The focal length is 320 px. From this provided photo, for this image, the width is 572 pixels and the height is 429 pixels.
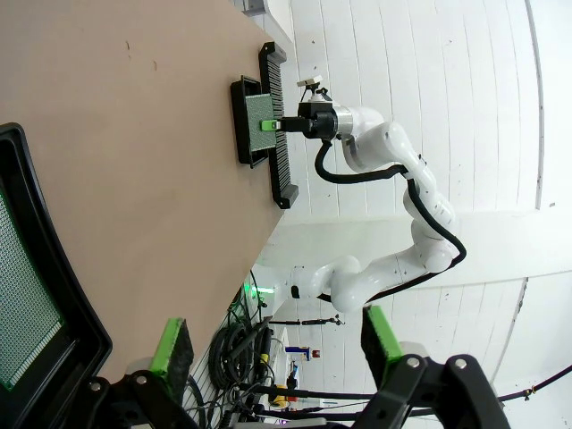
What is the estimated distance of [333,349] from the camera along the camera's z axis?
8.200 feet

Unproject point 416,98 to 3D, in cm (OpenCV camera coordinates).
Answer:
(84.2, -76.7, 186.1)

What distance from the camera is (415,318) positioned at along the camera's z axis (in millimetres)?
2240

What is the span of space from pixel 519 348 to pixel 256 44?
316.1 cm

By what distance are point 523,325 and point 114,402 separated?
3.12 meters

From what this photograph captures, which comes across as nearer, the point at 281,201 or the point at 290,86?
the point at 281,201

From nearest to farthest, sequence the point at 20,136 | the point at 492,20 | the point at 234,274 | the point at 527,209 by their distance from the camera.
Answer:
the point at 20,136, the point at 234,274, the point at 492,20, the point at 527,209

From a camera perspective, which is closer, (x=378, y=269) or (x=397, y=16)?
(x=378, y=269)

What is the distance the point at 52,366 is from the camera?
7.25 inches

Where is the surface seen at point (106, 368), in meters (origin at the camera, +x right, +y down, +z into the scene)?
(-0.166, 0.141, 0.248)

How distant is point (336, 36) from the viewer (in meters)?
1.83

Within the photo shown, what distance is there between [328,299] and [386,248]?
3.774 ft

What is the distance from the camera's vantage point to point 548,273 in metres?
1.91

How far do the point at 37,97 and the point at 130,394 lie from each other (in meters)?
0.22

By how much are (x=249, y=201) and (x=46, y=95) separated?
0.54 metres

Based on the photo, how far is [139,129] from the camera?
32.4 centimetres

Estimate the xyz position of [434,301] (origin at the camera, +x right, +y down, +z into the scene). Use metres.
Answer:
(1.116, 0.619, 2.175)

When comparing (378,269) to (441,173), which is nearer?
(378,269)

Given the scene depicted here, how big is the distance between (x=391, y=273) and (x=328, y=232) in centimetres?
122.5

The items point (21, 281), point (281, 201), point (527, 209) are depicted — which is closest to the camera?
point (21, 281)

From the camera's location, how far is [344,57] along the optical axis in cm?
186.6

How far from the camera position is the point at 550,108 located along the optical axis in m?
1.65

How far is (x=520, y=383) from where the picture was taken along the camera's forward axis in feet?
7.86
